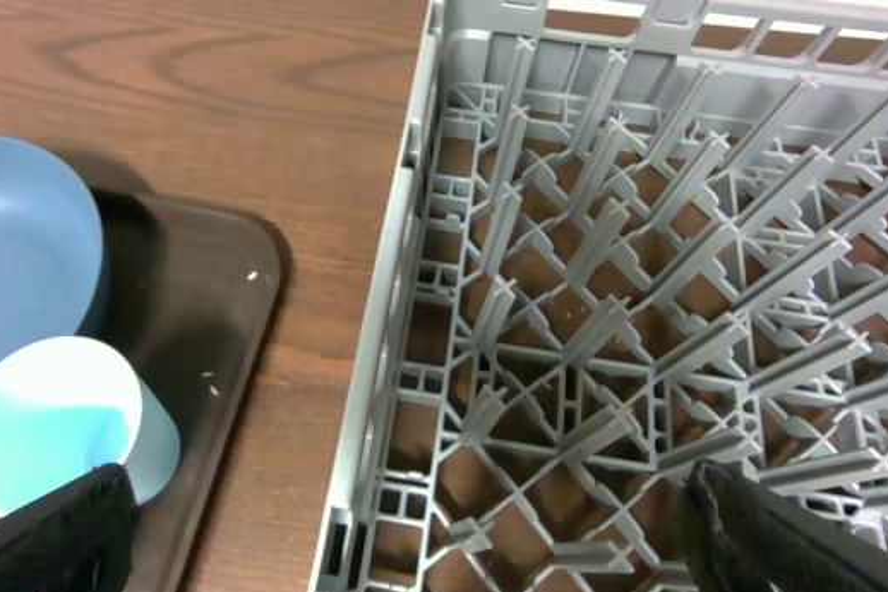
Q1. Seen from the wrist camera, if a straight sideways move brings the gripper against the light blue cup at [62, 417], which side of the light blue cup at [62, 417], left or right, gets touched?
A1. right

Q2. In a list sorted by increasing x-coordinate, would an object exactly at the image centre come after or before the brown serving tray at [194, 259]?
A2. after

Q3. Looking at a transparency of this image from the side where it reads correctly, is the brown serving tray at [194, 259] to the left or right?
A3. left

